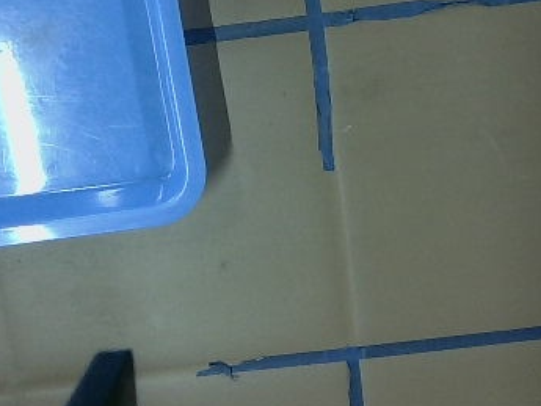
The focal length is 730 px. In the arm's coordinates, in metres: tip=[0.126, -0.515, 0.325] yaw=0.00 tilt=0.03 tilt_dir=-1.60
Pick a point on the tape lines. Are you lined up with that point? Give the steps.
Tape lines: at (314, 22)
Spot straight below the gripper: (322, 122)
Offset right in the image ≈ -0.005 m
Offset up in the image ≈ 0.066 m
Image right, in the arm's axes = (cos(yaw), sin(yaw)) = (cos(0.00), sin(0.00)) = (1.000, 0.000)
Image up, in the arm's axes = (-sin(yaw), cos(yaw)) = (0.000, 1.000)
Move = offset right · image right + offset up · image up = -0.005 · (1.000, 0.000) + 0.066 · (0.000, 1.000) = (-0.005, 0.066) m
New position = tip + move = (0.126, -0.515) + (-0.005, 0.066) = (0.121, -0.449) m
Distance to move = √((-0.005)² + 0.066²) = 0.066 m
Lined up (within 0.02 m)? 0.066 ≥ 0.02, so no
